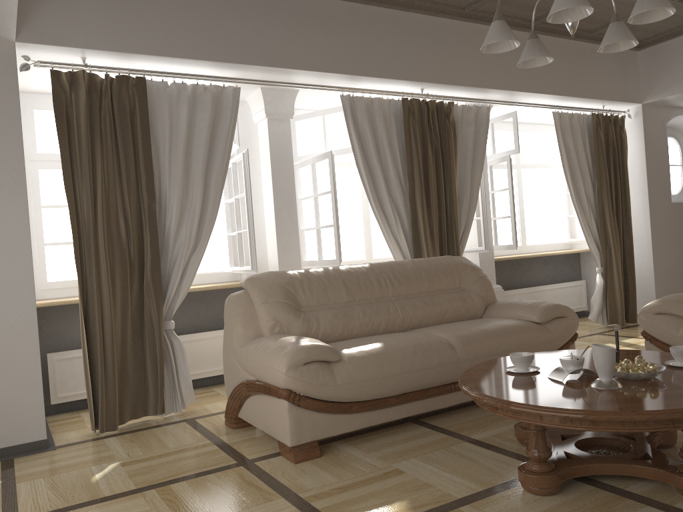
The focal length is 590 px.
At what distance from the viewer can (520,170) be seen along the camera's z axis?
6725mm

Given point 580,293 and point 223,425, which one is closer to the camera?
point 223,425

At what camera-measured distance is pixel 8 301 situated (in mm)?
3262

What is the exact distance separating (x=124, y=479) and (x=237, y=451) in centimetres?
56

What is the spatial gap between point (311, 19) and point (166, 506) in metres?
3.34

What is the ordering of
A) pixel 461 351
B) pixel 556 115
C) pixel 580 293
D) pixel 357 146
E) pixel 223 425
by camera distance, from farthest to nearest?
pixel 580 293 → pixel 556 115 → pixel 357 146 → pixel 223 425 → pixel 461 351

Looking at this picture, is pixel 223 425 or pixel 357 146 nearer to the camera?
pixel 223 425

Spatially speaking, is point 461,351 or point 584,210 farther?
point 584,210

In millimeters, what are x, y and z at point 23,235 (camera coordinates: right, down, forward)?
(-1779, -118, 3311)

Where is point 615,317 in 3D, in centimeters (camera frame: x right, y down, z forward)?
(279, 63, 602)

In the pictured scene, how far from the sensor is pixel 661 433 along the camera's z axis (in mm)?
2610

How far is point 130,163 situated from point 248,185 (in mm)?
903

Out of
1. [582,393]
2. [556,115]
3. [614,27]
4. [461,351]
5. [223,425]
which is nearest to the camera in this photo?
[582,393]

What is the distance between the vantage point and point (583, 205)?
5.99 m

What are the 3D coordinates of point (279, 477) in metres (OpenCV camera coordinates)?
(-0.28, 0.99, 2.65)

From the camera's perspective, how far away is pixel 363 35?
4.49 metres

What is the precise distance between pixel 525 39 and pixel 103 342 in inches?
172

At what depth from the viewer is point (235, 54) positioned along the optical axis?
397 centimetres

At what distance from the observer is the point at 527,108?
6029 mm

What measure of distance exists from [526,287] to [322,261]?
276cm

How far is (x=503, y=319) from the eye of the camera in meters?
3.75

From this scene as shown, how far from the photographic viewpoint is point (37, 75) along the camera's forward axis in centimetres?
390

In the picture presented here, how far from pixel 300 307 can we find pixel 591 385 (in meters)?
1.73
